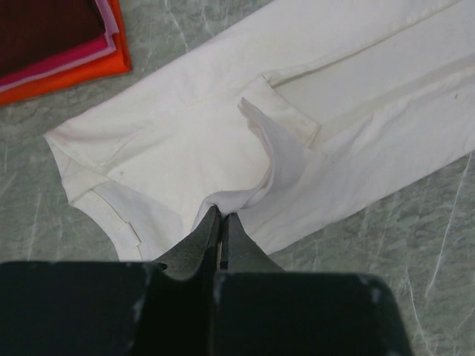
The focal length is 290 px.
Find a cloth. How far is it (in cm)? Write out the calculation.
Pixel: (357, 89)
Endpoints: (232, 27), (333, 221)
Size in pixels = √((333 - 232)² + (221 - 27)²) = 219 px
True size ≈ 26.7 cm
Distance from the camera = focal length · true size / size in pixels = 290 · 26.7 / 219 = 35.4 cm
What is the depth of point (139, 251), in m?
0.368
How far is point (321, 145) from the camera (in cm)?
35.4
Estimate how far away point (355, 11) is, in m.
0.341
